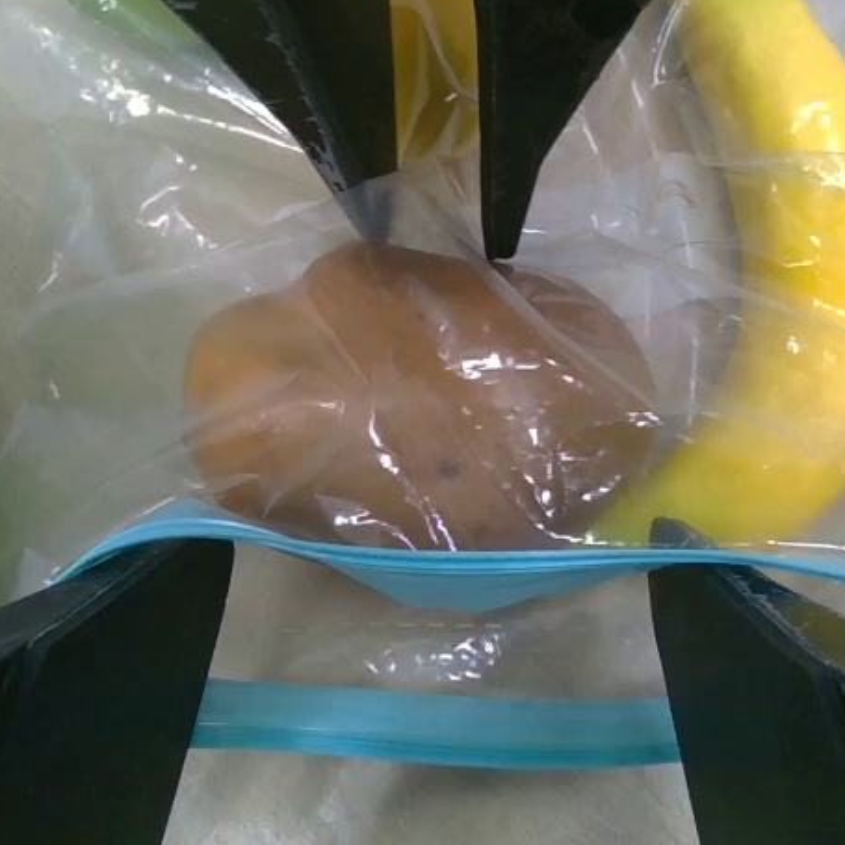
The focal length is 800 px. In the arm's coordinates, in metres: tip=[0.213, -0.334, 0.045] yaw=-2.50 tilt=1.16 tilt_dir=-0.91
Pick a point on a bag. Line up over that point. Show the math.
Bag: pixel (106, 363)
Spot straight below the gripper: (437, 535)
Gap right in the image ≈ -0.084 m
Gap up in the image ≈ 0.046 m
Image right, in the arm's axes = (cos(yaw), sin(yaw)) = (cos(-2.50), sin(-2.50)) = (-0.801, -0.598)
Image up, in the arm's axes = (-sin(yaw), cos(yaw)) = (0.598, -0.801)
Move = gap right × image right + gap up × image up = -0.084 × (-0.801, -0.598) + 0.046 × (0.598, -0.801) = (0.095, 0.013) m
New position = tip + move = (0.213, -0.334) + (0.095, 0.013) = (0.308, -0.321) m
Length of the move = √(0.095² + 0.013²) = 0.096 m
Lined up already (within 0.02 m)? 0.096 ≥ 0.02, so no
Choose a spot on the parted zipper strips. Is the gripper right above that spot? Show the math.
Parted zipper strips: pixel (496, 725)
Spot straight below the gripper: (437, 535)
Gap right in the image ≈ 0.011 m
Gap up in the image ≈ -0.034 m
Image right, in the arm's axes = (cos(yaw), sin(yaw)) = (cos(-2.50), sin(-2.50)) = (-0.801, -0.598)
Image up, in the arm's axes = (-sin(yaw), cos(yaw)) = (0.598, -0.801)
Move = gap right × image right + gap up × image up = 0.011 × (-0.801, -0.598) + (-0.034) × (0.598, -0.801) = (-0.029, 0.021) m
New position = tip + move = (0.213, -0.334) + (-0.029, 0.021) = (0.184, -0.313) m
Length of the move = √((-0.029)² + 0.021²) = 0.036 m
Lined up (within 0.02 m)? 0.036 ≥ 0.02, so no
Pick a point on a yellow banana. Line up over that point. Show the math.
Yellow banana: pixel (801, 270)
Spot straight below the gripper: (437, 535)
Gap right in the image ≈ 0.078 m
Gap up in the image ≈ 0.061 m
Image right, in the arm's axes = (cos(yaw), sin(yaw)) = (cos(-2.50), sin(-2.50)) = (-0.801, -0.598)
Image up, in the arm's axes = (-sin(yaw), cos(yaw)) = (0.598, -0.801)
Move = gap right × image right + gap up × image up = 0.078 × (-0.801, -0.598) + 0.061 × (0.598, -0.801) = (-0.026, -0.096) m
New position = tip + move = (0.213, -0.334) + (-0.026, -0.096) = (0.187, -0.430) m
Length of the move = √((-0.026)² + (-0.096)²) = 0.099 m
Lined up already (within 0.02 m)? 0.099 ≥ 0.02, so no
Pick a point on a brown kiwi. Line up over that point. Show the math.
Brown kiwi: pixel (424, 400)
Spot straight below the gripper: (437, 535)
Gap right in the image ≈ -0.003 m
Gap up in the image ≈ 0.023 m
Image right, in the arm's axes = (cos(yaw), sin(yaw)) = (cos(-2.50), sin(-2.50)) = (-0.801, -0.598)
Image up, in the arm's axes = (-sin(yaw), cos(yaw)) = (0.598, -0.801)
Move = gap right × image right + gap up × image up = -0.003 × (-0.801, -0.598) + 0.023 × (0.598, -0.801) = (0.016, -0.017) m
New position = tip + move = (0.213, -0.334) + (0.016, -0.017) = (0.229, -0.351) m
Length of the move = √(0.016² + (-0.017)²) = 0.023 m
Lined up already (within 0.02 m)? 0.023 ≥ 0.02, so no
